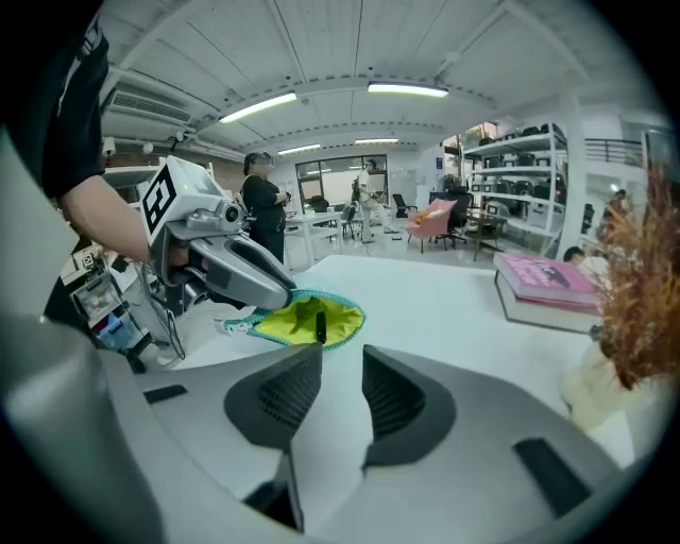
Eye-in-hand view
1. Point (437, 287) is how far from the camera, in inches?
About 13.5in from the camera.
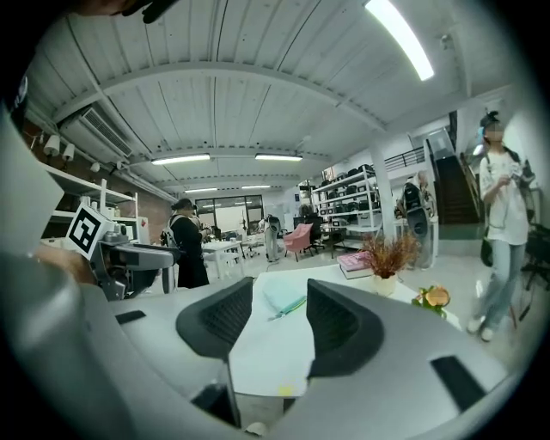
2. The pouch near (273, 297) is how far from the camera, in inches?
About 19.5in from the camera.
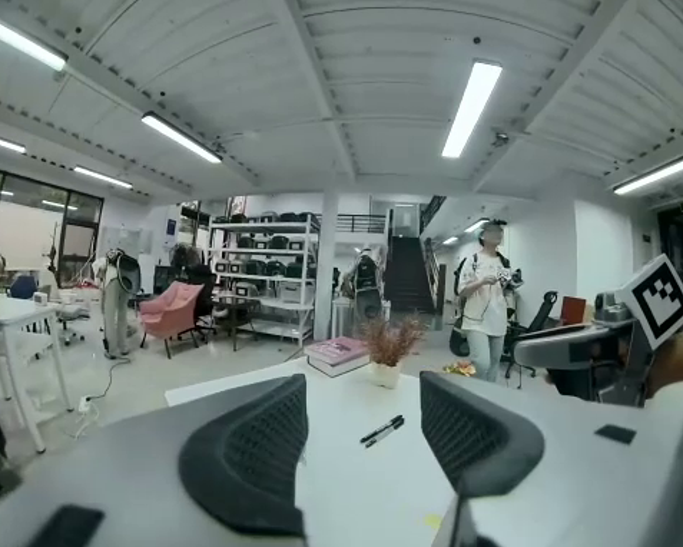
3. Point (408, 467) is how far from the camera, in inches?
About 12.7in from the camera.
